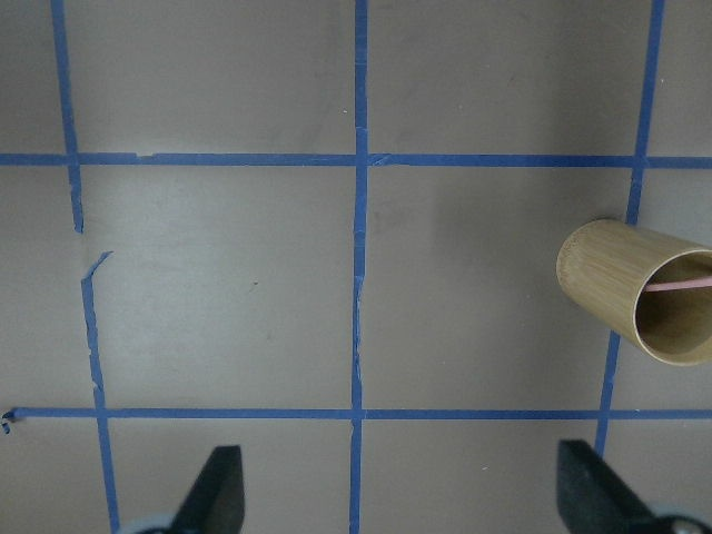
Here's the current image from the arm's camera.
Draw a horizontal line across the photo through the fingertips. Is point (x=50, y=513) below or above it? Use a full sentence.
Point (x=50, y=513) appears below the fingertips in the photo.
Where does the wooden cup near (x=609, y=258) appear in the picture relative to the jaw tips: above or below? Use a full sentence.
In the picture, the wooden cup near (x=609, y=258) is above the jaw tips.
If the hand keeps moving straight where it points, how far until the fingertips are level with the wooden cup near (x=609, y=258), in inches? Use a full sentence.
In the pointing direction, the distance still to close between the jaws and the wooden cup near (x=609, y=258) is 8.7 in.
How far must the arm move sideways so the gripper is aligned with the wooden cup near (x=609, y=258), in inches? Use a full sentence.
Taken left-right from the claw, the wooden cup near (x=609, y=258) is located 6.7 in right.
